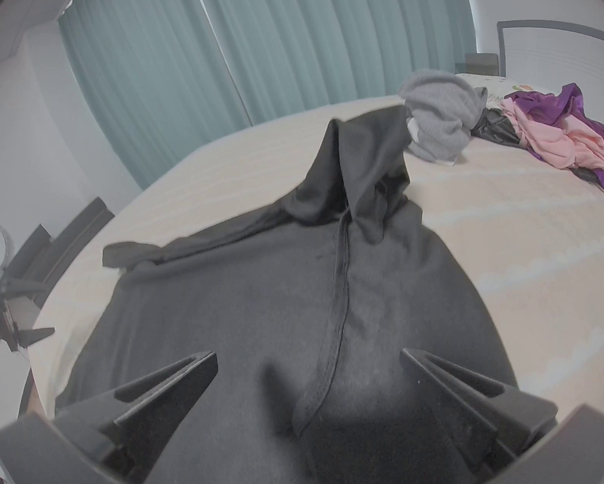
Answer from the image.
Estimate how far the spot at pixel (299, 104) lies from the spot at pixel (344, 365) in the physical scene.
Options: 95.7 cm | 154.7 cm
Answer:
154.7 cm
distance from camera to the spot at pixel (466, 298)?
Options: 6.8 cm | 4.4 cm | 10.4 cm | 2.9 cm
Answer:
10.4 cm
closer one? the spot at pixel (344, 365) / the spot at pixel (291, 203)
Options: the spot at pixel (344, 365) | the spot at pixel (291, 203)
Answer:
the spot at pixel (344, 365)
